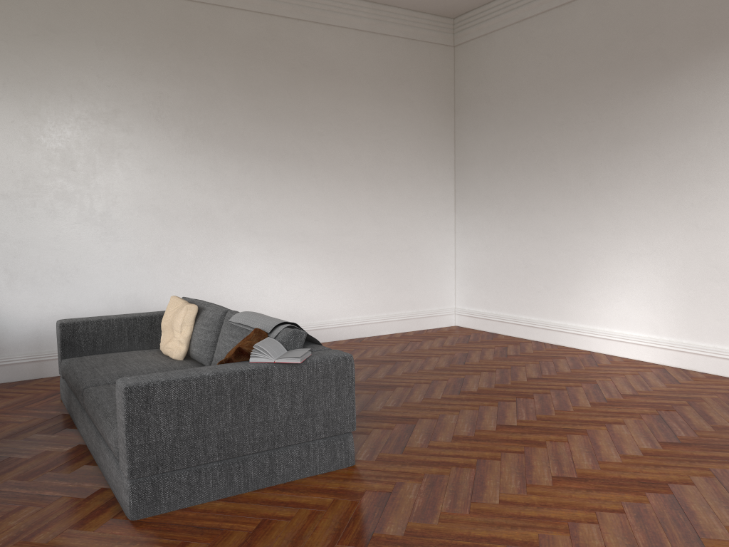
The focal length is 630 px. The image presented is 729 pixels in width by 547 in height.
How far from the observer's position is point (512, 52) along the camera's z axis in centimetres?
734

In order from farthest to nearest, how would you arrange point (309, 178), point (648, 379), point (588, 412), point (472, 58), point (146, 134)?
point (472, 58)
point (309, 178)
point (146, 134)
point (648, 379)
point (588, 412)

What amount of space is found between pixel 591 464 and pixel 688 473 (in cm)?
49

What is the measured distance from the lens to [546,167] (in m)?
7.03

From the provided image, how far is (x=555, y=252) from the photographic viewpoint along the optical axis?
276 inches

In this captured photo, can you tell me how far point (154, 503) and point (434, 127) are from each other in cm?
627

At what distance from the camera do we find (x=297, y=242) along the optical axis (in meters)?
7.21

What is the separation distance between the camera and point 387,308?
793 cm

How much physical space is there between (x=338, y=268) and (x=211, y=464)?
452 centimetres

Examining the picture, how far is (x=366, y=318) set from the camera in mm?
7760

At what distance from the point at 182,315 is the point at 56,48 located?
2983mm

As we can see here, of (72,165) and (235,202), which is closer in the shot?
(72,165)

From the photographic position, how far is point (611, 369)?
583cm

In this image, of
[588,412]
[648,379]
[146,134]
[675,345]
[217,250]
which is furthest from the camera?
[217,250]

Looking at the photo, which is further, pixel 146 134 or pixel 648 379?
pixel 146 134

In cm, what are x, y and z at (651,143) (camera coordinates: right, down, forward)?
(270, -135, 594)

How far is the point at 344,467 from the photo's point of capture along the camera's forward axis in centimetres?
355

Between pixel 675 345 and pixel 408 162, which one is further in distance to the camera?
pixel 408 162

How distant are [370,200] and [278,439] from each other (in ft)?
15.6

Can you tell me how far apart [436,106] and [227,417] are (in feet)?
19.7

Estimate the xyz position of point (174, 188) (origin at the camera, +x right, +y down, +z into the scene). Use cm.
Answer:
(-194, -101, 642)

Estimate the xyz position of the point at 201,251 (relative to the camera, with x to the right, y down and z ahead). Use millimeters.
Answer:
(-1714, -372, 6620)

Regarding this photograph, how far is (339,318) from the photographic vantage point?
24.8 feet
